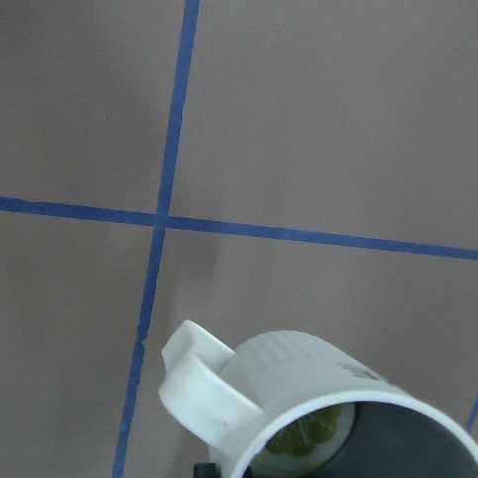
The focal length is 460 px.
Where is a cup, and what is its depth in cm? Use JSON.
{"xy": [283, 407], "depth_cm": 14.6}
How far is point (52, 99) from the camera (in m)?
0.309
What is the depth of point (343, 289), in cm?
41.6
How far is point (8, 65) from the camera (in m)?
0.297
